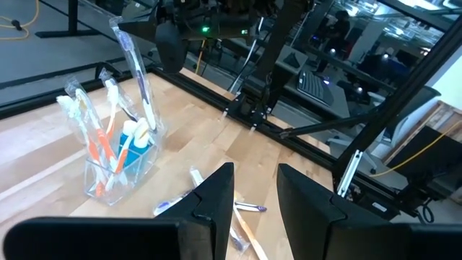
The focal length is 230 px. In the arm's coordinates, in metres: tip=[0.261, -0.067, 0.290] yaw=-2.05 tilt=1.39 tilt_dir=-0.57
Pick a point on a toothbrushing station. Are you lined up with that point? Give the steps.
Toothbrushing station: at (115, 173)
Going straight down, the gripper lands: below the image
Offset right in the image ≈ -0.103 m
Offset up in the image ≈ 0.191 m
Image right, in the arm's axes = (cos(yaw), sin(yaw)) = (cos(-2.05), sin(-2.05)) = (-0.461, -0.887)
Image up, in the arm's axes = (-sin(yaw), cos(yaw)) = (0.887, -0.461)
Move = offset right * image right + offset up * image up = -0.103 * (-0.461, -0.887) + 0.191 * (0.887, -0.461) = (0.217, 0.003) m
Goal = tip + move = (0.261, -0.067) + (0.217, 0.003) = (0.478, -0.064) m
Distance to move = sqrt(0.217^2 + 0.003^2) = 0.217 m
Lined up (within 0.02 m)? 0.217 >= 0.02, so no
